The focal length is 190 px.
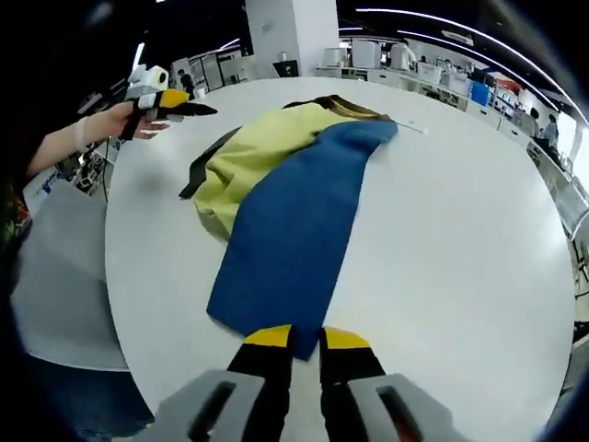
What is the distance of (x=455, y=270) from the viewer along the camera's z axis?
0.13 metres

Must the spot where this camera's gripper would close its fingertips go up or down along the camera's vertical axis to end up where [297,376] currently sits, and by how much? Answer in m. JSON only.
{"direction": "down", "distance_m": 0.030}

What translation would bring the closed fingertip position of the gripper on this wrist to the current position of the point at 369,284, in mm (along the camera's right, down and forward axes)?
(36, -20, 2)

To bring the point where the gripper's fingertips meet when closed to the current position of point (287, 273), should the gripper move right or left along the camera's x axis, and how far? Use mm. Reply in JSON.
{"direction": "left", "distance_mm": 23}

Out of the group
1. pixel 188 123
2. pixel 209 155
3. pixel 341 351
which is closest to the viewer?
pixel 341 351

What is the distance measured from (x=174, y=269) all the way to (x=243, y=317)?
0.290 feet

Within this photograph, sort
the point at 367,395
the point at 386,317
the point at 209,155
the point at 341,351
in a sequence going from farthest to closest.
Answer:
the point at 209,155
the point at 386,317
the point at 341,351
the point at 367,395

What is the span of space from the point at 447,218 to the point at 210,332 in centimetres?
23.6

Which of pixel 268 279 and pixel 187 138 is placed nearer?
pixel 268 279

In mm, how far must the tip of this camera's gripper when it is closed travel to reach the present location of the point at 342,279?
30

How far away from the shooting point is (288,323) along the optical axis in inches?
4.51

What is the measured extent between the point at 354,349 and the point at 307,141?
0.22 metres

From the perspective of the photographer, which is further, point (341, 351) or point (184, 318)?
point (184, 318)

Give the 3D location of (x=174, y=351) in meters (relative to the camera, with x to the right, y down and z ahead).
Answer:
(-0.099, 0.089, 0.104)

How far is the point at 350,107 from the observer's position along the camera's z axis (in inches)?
13.51

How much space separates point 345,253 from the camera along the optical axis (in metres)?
0.15

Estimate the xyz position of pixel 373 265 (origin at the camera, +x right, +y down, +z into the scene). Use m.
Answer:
(0.052, 0.023, 0.138)

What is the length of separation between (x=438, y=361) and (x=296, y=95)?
71.2 centimetres

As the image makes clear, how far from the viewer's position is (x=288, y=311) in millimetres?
120

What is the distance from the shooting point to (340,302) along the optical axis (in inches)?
4.88

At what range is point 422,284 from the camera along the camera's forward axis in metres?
0.12

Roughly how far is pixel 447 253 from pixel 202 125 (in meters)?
0.61

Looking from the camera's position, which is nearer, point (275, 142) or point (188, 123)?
point (275, 142)

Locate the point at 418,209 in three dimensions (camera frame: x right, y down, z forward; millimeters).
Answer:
(115, -26, 170)

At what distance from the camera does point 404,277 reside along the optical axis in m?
0.13

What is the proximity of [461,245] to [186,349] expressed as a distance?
9.84 inches

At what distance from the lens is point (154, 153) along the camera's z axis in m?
0.38
